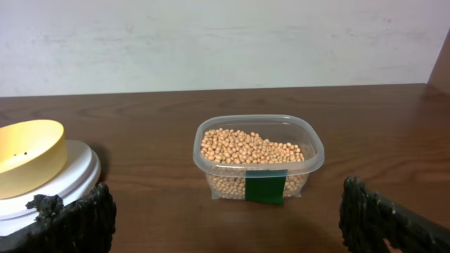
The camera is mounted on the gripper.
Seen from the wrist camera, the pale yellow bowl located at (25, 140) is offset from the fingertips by 278 mm left.
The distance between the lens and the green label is 265 mm.
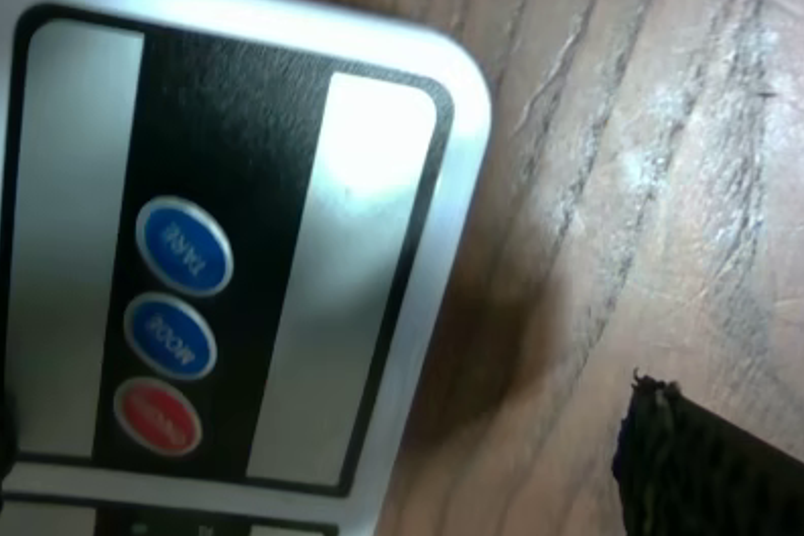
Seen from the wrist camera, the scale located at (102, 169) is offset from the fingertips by 27 mm left.
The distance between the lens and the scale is 85 mm.
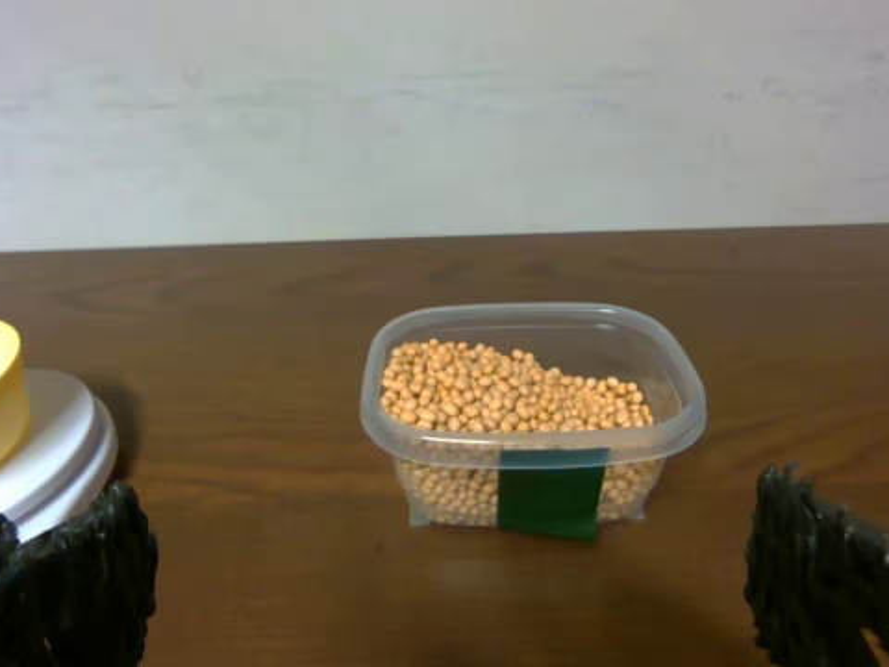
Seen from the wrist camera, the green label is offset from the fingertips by 48 mm right.
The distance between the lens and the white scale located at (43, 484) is 284 mm.
